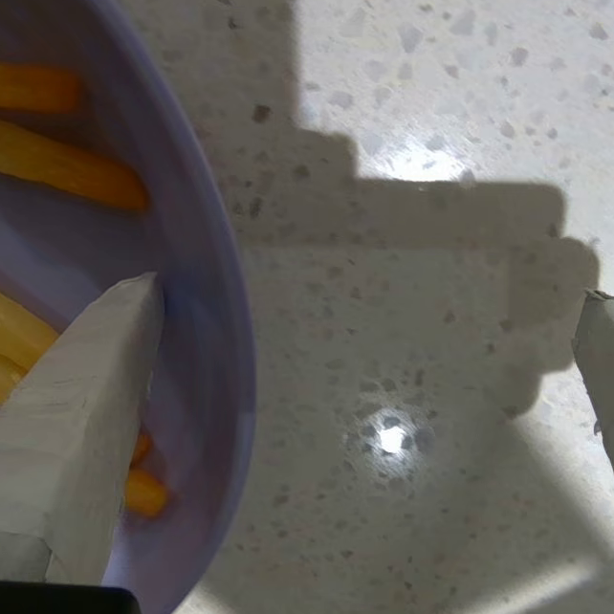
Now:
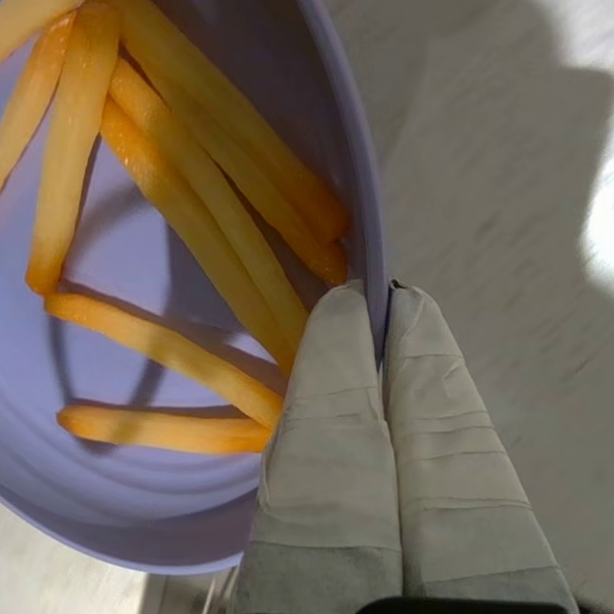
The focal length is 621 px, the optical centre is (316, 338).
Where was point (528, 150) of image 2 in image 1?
[314, 392]
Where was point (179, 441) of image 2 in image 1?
out of view
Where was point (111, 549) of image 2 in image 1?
out of view
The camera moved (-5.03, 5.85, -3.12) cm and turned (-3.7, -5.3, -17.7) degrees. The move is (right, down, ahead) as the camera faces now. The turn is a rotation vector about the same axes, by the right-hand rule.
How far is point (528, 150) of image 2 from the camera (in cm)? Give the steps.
Same point in image 1: (314, 392)
Lens distortion: small
Without the rotation = (314, 392) rotated by (3.7, 5.3, 17.7) degrees = (360, 358)
Parallax in y = 358 - 150 = 208 px
Pixels from centre = 358 - 338 = 20 px
Depth = (focal length * move down - pixels from centre * move ahead) / parallax = (621 * 5.85 - 20 * (-3.12)) / 208 = (3632.85 - (-62.4)) / 208 = 3695.25 / 208 = 17.8 cm
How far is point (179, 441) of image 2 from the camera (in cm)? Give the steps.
Same point in image 1: out of view, so can't triangulate
Estimated depth: about 18.8 cm
